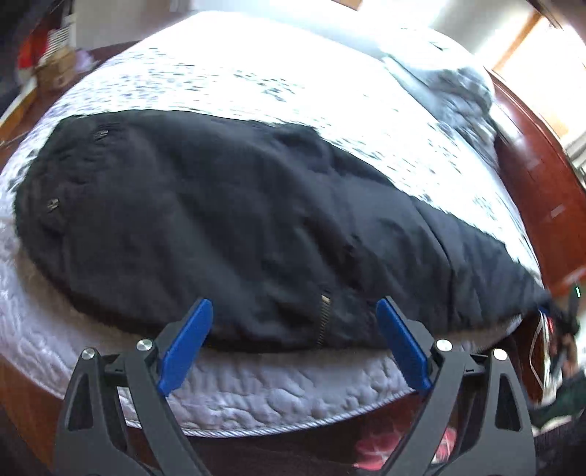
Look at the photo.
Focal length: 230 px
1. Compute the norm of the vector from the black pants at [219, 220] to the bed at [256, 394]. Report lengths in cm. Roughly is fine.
14 cm
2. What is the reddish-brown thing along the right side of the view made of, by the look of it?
Polished wood
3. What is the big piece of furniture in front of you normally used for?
Sleeping or resting on
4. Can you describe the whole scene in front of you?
I'm looking down at a bed with a pale, patterned quilted cover, and a dark garment is spread across it. My two gripper fingers with blue pads are at the bottom of the view. There is some bunched-up bedding at the far end, next to a reddish-brown wooden panel.
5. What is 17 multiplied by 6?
102
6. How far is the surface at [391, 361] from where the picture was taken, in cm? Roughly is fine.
20 cm
